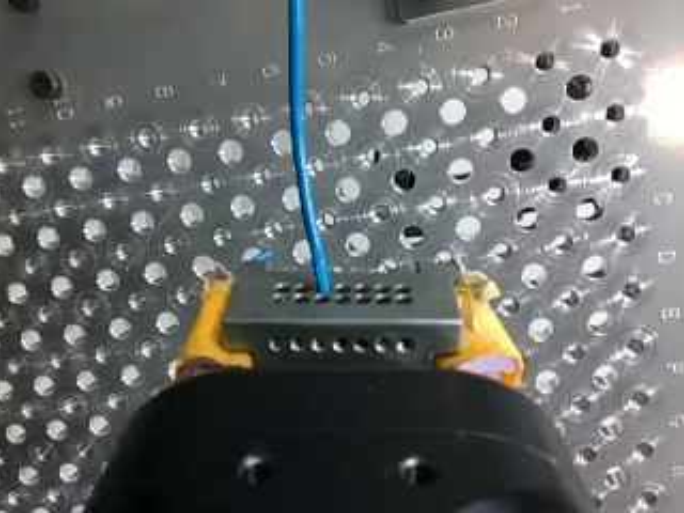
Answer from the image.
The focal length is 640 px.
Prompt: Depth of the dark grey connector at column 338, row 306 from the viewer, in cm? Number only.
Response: 11.8

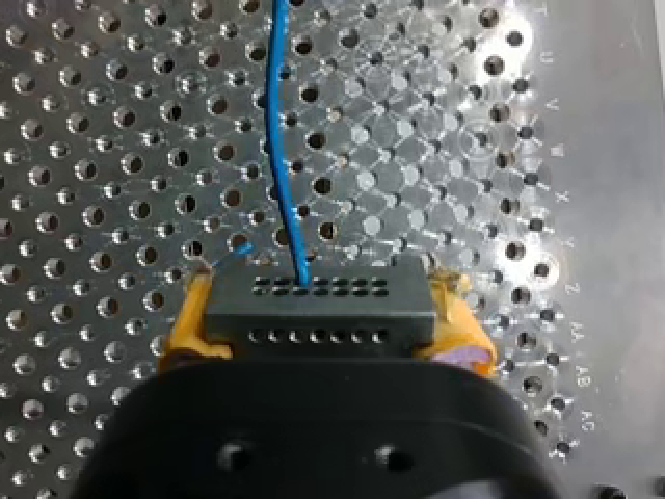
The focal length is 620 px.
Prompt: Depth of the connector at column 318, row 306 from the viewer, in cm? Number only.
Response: 11.3

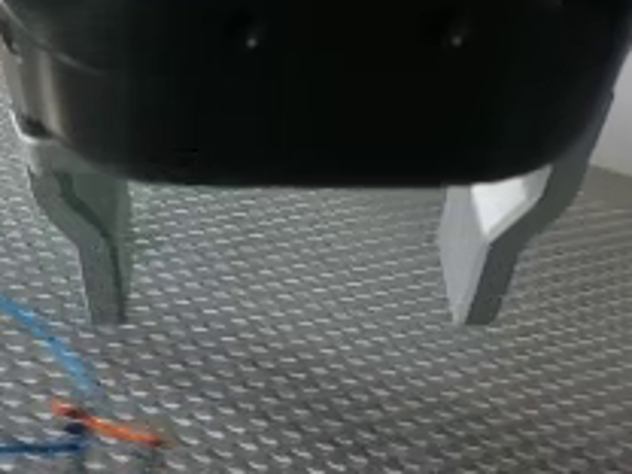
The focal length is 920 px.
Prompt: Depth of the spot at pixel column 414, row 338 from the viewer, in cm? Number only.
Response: 62.7

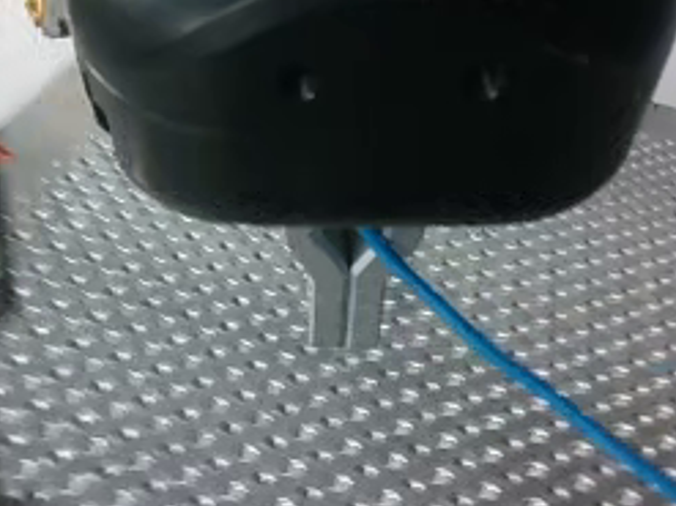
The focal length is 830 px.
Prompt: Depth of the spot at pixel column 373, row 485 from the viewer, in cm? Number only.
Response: 34.8

